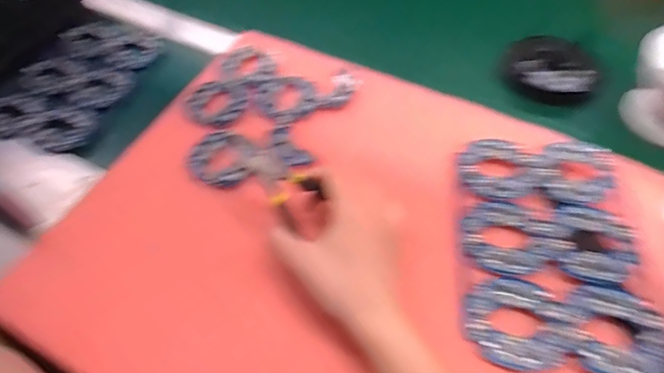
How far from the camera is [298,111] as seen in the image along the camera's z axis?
460mm

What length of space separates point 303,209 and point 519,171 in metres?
0.199

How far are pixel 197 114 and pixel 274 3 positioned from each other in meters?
0.921

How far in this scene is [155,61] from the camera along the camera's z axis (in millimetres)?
521

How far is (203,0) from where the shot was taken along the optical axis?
103.5 cm

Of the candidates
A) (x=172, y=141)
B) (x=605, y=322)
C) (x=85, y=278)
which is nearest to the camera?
(x=605, y=322)

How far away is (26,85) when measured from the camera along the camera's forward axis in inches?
19.25

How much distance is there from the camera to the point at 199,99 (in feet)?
1.541

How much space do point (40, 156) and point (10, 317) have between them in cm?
16.0

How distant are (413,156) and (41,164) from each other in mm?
368

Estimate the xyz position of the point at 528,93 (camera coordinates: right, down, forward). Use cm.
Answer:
(22.0, -10.5, 50.9)

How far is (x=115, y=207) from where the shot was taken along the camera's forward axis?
0.409 m

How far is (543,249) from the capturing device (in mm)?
368

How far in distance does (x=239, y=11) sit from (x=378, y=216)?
39.48 inches

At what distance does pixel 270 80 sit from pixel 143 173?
6.61 inches

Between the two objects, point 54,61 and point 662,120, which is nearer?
point 662,120

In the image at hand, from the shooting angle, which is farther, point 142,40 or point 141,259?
point 142,40

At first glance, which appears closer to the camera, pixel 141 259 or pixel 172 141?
pixel 141 259

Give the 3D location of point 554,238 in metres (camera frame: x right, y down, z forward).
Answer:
(0.179, 0.042, 0.373)

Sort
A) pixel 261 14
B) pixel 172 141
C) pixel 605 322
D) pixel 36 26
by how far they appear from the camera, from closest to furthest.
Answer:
pixel 605 322
pixel 172 141
pixel 36 26
pixel 261 14

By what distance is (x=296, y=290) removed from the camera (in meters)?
0.349

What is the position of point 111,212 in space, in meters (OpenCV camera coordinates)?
(-0.207, 0.024, 0.408)

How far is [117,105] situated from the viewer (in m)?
0.481
